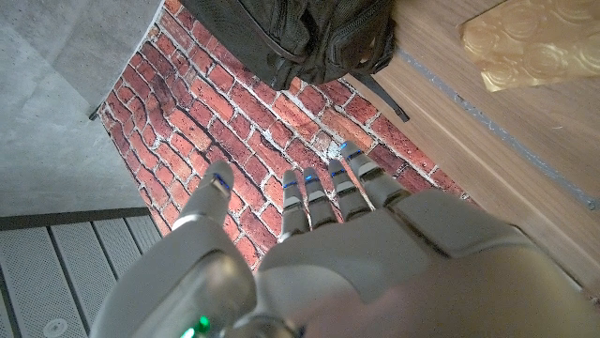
pixel (x=142, y=234) z distance from camera: 154.4 cm
pixel (x=244, y=250) distance to camera: 68.4 cm
deeper of pixel (x=186, y=162) and pixel (x=535, y=197): Pixel (x=186, y=162)
